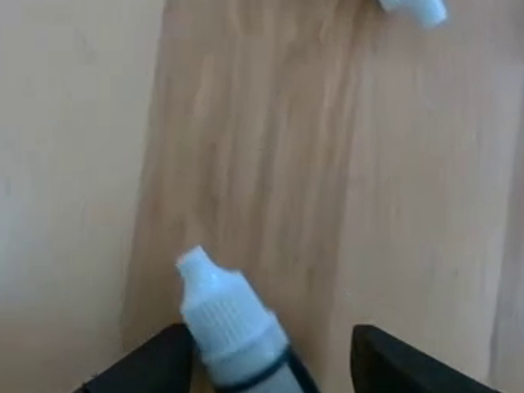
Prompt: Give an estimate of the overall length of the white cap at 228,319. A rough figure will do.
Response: 18 mm.

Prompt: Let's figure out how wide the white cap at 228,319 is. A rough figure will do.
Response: 12 mm.

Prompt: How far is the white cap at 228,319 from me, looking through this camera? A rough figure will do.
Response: 83 mm.

